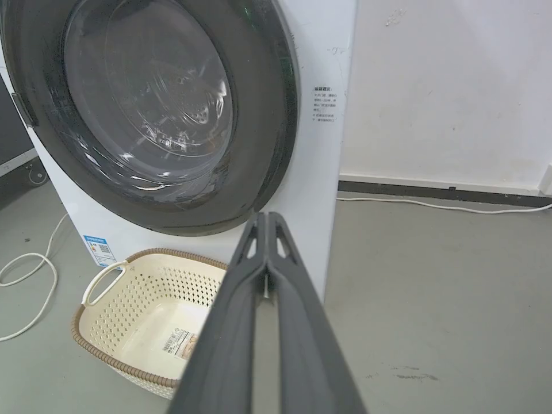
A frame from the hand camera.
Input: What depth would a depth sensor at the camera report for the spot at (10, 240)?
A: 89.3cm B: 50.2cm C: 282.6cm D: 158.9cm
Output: A
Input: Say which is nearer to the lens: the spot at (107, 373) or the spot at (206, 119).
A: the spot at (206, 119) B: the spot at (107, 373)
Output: A
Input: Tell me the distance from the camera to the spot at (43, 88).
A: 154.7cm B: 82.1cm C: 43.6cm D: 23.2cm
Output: C
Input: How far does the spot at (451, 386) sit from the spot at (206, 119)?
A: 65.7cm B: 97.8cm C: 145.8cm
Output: A
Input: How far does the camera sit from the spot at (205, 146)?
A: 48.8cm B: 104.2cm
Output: A
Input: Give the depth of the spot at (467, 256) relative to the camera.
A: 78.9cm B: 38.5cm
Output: A
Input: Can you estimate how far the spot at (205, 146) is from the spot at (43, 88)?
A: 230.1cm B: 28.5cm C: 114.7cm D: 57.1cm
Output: B
